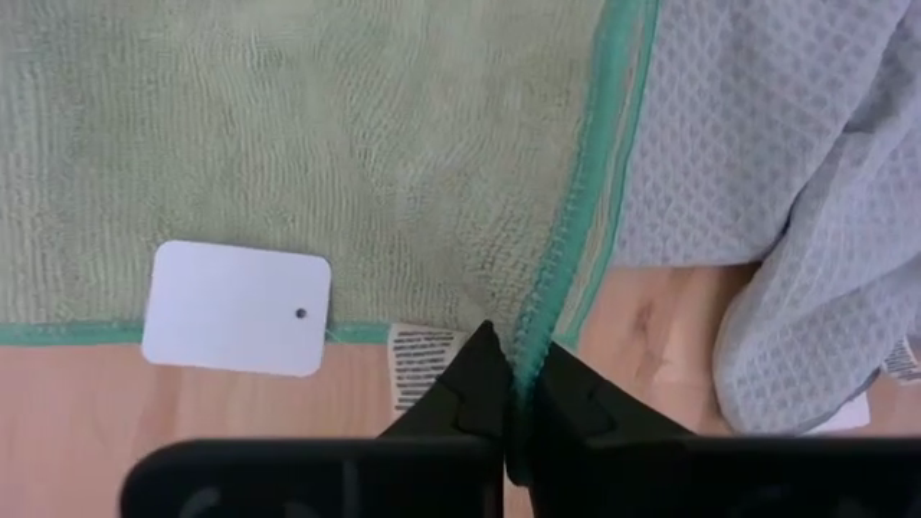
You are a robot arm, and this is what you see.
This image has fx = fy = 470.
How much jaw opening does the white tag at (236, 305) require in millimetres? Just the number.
56
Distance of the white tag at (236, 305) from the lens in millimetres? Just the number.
156
